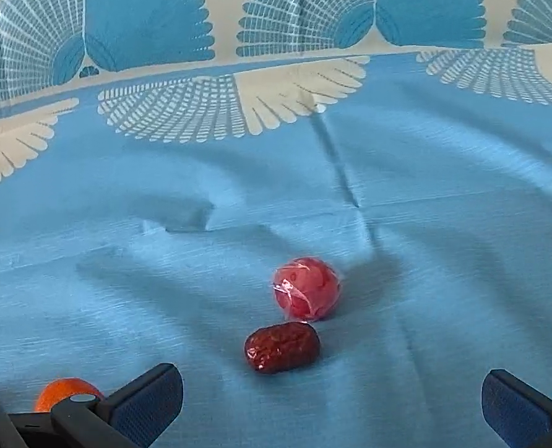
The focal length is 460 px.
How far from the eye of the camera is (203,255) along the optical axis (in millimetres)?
260

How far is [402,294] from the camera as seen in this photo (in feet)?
0.73

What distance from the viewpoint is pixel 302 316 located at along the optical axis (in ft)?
0.70

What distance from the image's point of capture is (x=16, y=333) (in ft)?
0.77

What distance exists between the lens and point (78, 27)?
1.397 feet

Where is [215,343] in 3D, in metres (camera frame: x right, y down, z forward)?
(-0.030, 0.056, 0.214)

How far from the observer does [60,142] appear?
401 millimetres

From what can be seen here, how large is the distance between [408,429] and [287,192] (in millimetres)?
169

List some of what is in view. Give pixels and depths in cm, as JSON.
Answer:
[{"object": "wrapped pink-red fruit", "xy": [306, 289], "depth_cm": 21.2}, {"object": "blue cloth", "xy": [460, 280], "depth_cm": 22.2}]

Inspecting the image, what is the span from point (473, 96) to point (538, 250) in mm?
194

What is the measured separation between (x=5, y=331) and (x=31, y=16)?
0.35m

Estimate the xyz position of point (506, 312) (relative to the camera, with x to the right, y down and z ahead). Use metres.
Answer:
(0.111, 0.042, 0.202)

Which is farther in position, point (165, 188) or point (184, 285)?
point (165, 188)

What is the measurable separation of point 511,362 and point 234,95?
0.33m

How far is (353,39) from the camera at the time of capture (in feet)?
1.52

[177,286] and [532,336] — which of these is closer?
[532,336]

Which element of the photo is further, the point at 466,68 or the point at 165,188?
the point at 466,68

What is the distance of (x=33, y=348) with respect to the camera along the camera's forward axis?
22.4 cm
